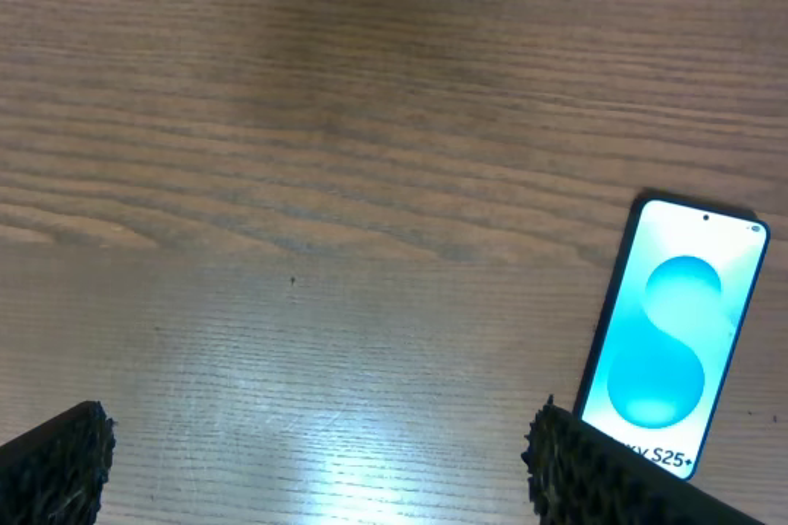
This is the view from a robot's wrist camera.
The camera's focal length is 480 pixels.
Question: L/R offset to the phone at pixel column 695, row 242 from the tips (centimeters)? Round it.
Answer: Right 21 cm.

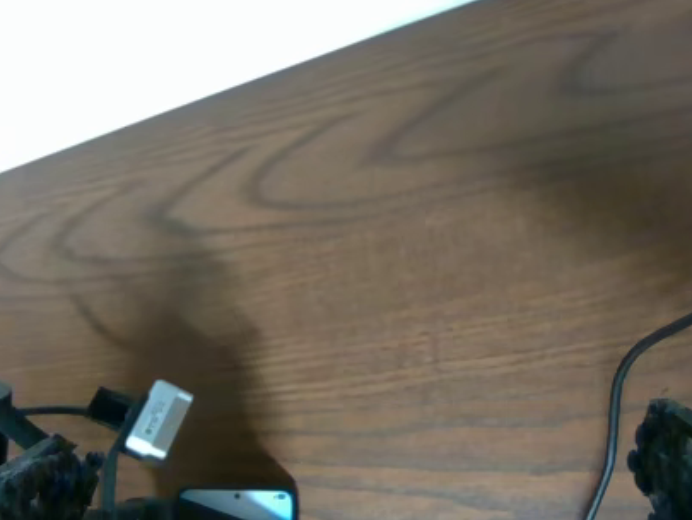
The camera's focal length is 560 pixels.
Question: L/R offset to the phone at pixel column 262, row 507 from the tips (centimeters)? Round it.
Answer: Left 5 cm.

